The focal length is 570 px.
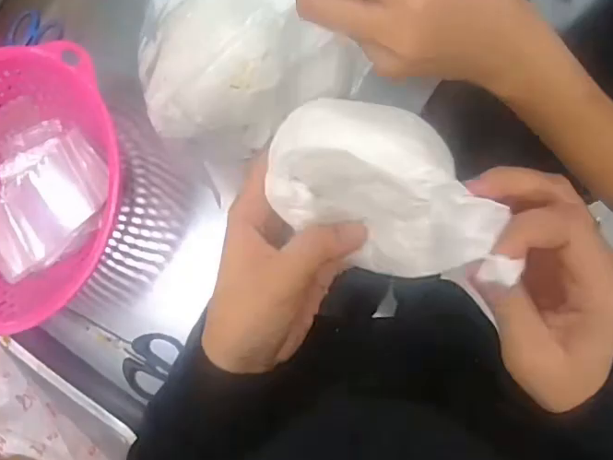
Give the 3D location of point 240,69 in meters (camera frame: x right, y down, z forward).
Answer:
(-0.046, -0.114, 0.388)

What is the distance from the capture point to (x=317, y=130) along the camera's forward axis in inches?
9.48

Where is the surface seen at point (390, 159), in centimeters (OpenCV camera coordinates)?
(3.4, -2.9, 22.8)

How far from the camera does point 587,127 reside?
28.9 cm

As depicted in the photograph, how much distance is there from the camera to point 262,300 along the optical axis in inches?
10.34

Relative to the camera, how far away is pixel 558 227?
20.9 cm

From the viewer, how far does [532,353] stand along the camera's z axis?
234 millimetres

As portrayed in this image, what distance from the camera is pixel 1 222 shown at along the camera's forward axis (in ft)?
1.578

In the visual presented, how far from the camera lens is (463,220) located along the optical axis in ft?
0.791

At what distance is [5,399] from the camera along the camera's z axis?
49.4 cm

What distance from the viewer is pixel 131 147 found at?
0.525 meters
